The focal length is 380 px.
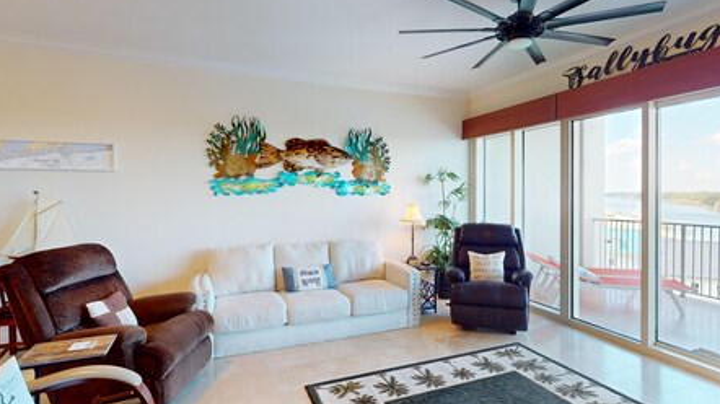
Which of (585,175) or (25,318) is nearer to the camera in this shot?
(25,318)

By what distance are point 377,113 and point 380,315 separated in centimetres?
244

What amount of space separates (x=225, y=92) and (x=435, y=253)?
3.09 metres

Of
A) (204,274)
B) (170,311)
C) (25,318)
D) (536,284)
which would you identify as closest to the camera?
(25,318)

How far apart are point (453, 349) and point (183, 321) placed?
7.27 ft

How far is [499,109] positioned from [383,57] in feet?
5.81

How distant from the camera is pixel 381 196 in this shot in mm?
4810

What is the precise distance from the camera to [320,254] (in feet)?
13.8

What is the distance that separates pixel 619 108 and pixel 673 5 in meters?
0.89

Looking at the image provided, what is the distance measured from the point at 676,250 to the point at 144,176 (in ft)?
17.4

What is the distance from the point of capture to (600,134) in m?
3.78

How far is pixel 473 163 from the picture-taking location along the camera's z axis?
5215mm

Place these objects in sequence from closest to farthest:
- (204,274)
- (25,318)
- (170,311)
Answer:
(25,318)
(170,311)
(204,274)

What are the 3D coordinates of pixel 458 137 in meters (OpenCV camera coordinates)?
(1.42, -0.92, 5.22)

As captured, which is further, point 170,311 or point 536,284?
point 536,284

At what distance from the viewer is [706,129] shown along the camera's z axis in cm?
287

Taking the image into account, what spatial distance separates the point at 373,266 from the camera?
4387mm

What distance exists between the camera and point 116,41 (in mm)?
3553

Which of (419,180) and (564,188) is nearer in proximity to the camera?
(564,188)

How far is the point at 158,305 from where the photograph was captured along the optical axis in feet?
10.1

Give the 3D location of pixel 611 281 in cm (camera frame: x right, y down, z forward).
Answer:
(277, 86, 395)

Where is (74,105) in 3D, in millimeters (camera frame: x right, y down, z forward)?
(-2596, -896, 3637)

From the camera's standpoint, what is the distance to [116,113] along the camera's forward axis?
3763mm
